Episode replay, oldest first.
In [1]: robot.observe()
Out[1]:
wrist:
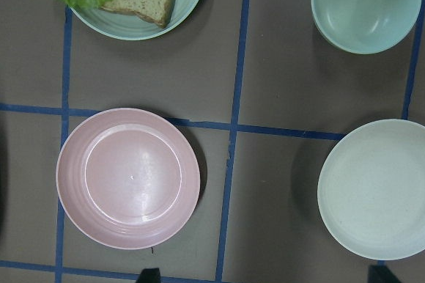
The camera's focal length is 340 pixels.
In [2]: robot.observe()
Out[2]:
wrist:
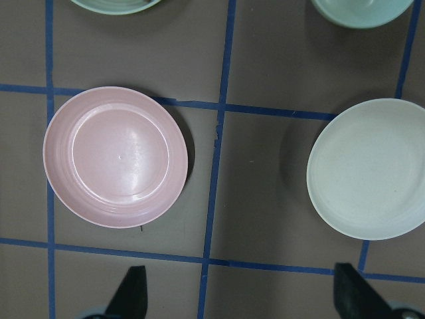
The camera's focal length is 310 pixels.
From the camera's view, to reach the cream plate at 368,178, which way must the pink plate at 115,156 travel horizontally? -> right
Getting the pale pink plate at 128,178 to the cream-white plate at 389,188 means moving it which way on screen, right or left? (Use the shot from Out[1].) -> right
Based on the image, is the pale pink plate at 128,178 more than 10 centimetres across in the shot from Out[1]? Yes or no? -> yes
